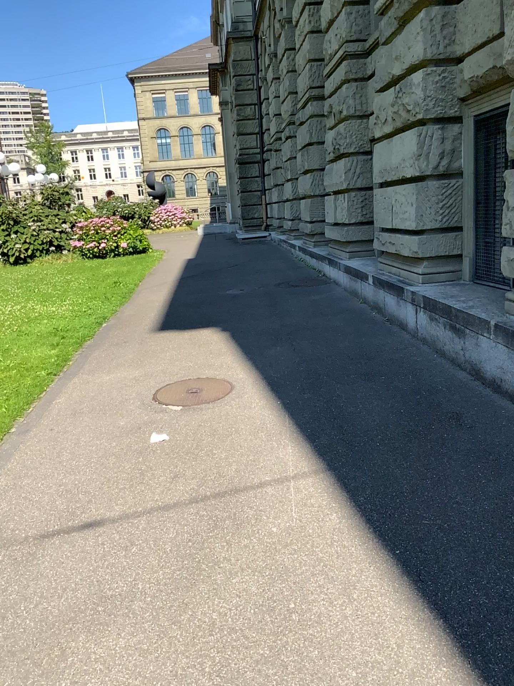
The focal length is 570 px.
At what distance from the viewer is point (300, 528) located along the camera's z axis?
8.71 feet

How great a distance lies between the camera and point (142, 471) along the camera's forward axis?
133 inches

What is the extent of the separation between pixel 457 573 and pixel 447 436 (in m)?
1.28

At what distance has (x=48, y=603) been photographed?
2.30m

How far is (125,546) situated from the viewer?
2.64 metres

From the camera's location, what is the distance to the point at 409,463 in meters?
3.12

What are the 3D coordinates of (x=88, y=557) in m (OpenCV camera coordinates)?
(-0.76, 1.00, 2.58)

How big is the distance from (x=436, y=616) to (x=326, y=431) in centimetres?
172

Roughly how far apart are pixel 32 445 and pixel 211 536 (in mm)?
1878

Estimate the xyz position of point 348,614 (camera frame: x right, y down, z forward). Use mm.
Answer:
(337, 1017, 2082)

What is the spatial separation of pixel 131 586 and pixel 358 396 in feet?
7.62

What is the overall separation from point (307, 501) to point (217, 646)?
1.01 metres

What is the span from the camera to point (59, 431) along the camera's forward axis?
13.5 feet

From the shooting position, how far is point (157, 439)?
12.5ft

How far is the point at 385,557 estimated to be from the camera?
2355mm

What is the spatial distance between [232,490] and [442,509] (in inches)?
42.4

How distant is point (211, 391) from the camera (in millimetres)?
4680

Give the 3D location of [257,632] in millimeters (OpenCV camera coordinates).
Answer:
(4, 1063, 2037)
